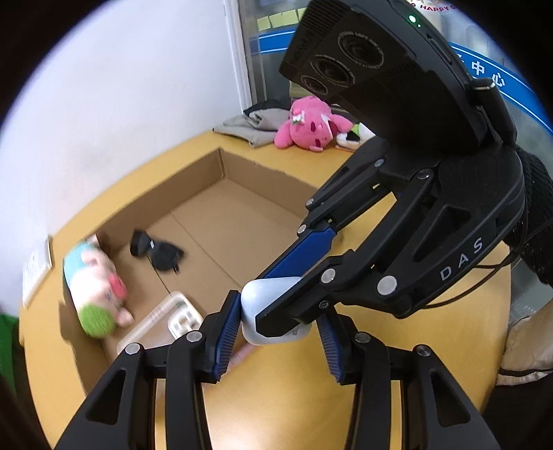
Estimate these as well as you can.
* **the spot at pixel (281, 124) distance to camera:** 27 in.
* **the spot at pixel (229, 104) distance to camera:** 34 in.
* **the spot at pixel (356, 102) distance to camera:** 3 in.
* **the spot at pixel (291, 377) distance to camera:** 8 in.
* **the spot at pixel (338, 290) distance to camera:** 3 in.
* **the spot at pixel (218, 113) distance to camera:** 33 in.
